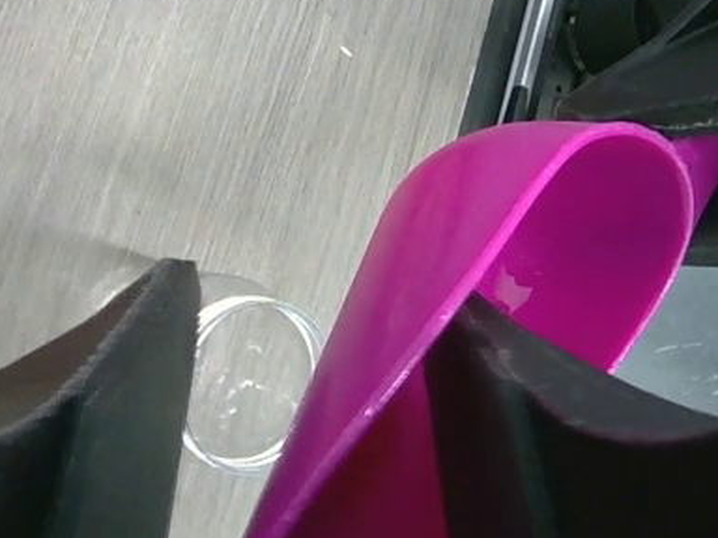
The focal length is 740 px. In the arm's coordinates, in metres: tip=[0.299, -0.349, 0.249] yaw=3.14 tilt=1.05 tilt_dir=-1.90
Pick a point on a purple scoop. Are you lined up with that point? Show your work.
Purple scoop: pixel (563, 219)
Where the gripper would land, going straight down: (304, 275)
Error right in the image ≈ 0.042 m
Error up in the image ≈ 0.010 m
Image right, in the arm's axes = (cos(yaw), sin(yaw)) = (cos(3.14), sin(3.14)) = (-1.000, 0.002)
Image up, in the arm's axes = (-sin(yaw), cos(yaw)) = (-0.002, -1.000)
Move = error right · image right + error up · image up = 0.042 · (-1.000, 0.002) + 0.010 · (-0.002, -1.000) = (-0.042, -0.010) m
Target = tip + move = (0.299, -0.349) + (-0.042, -0.010) = (0.257, -0.359) m
Length of the move = √((-0.042)² + (-0.010)²) = 0.043 m
Lined up (within 0.02 m)? 0.043 ≥ 0.02, so no
